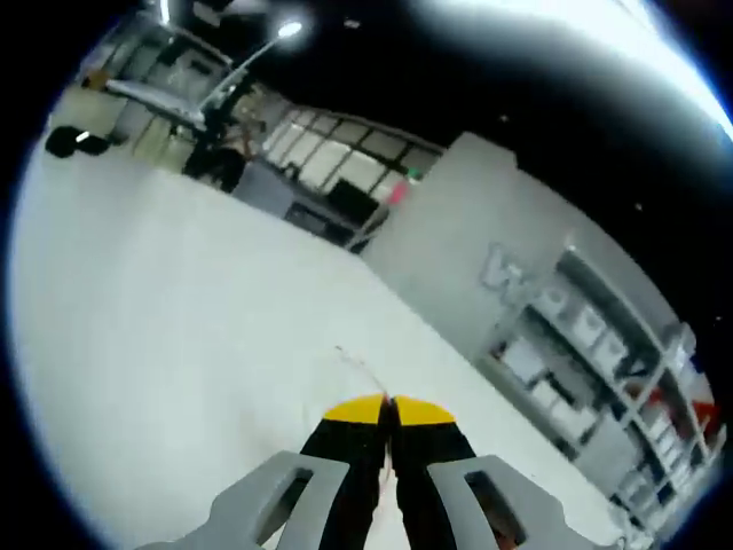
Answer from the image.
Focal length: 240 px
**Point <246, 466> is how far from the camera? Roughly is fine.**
Close to 11 centimeters.

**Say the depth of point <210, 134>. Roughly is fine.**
Its depth is about 41 centimeters.

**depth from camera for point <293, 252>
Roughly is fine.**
That's 53 centimeters.

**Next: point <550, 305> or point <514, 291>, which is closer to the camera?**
That's point <550, 305>.

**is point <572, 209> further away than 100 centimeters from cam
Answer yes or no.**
Yes

